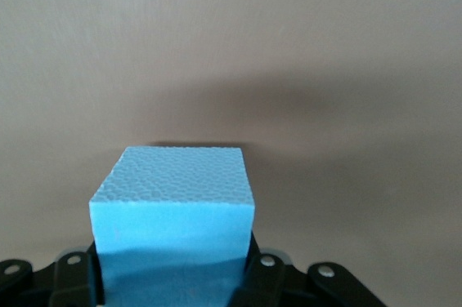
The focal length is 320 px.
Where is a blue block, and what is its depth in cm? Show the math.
Location: (172, 211)
Endpoints: (92, 228), (251, 228)
Span in pixels = 251 - 92 = 159 px
Real span ≈ 5.7 cm
Depth = focal length · real span / span in pixels = 320 · 5.7 / 159 = 11.5 cm
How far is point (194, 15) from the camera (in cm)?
17.5
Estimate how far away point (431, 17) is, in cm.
17.0
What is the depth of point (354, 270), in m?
0.20
